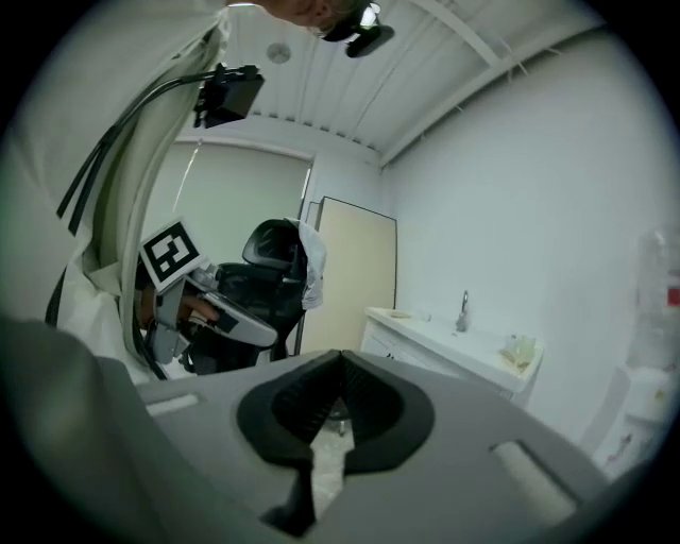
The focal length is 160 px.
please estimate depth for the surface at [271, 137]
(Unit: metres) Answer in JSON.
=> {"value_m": 1.693}
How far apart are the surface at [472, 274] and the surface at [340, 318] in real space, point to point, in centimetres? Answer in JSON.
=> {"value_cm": 107.4}
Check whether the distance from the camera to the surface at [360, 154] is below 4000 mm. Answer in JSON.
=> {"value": true}
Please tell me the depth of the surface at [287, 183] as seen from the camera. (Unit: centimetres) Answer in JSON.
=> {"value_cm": 191.5}
